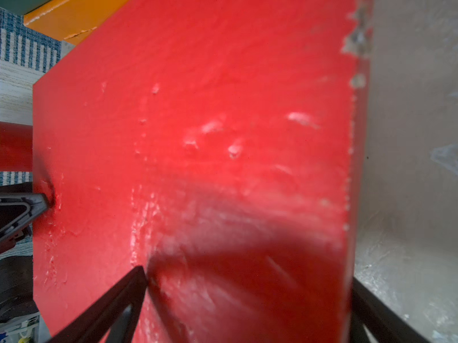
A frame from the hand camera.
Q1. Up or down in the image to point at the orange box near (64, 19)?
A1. Up.

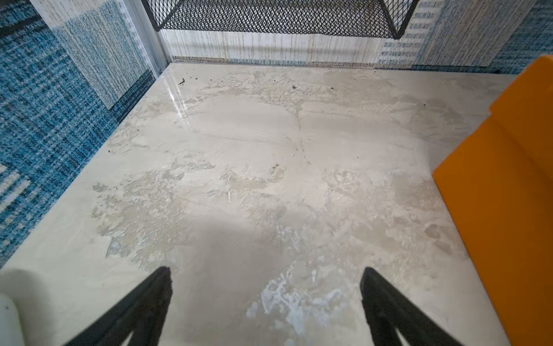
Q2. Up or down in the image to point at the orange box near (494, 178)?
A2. Up.

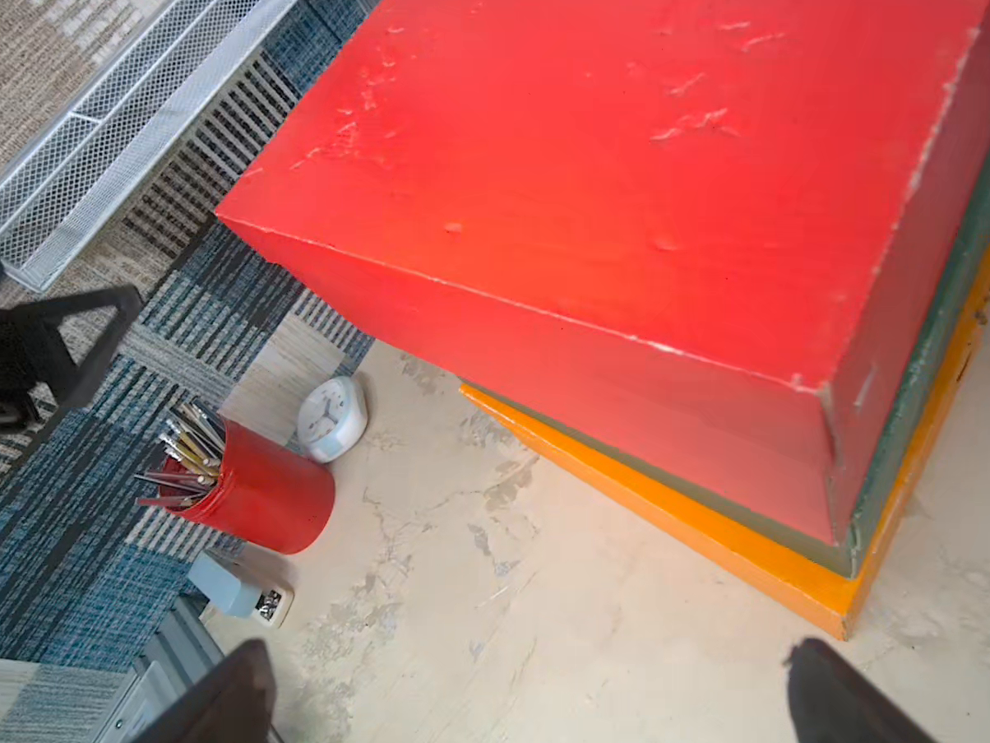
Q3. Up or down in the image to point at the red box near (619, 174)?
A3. Up.

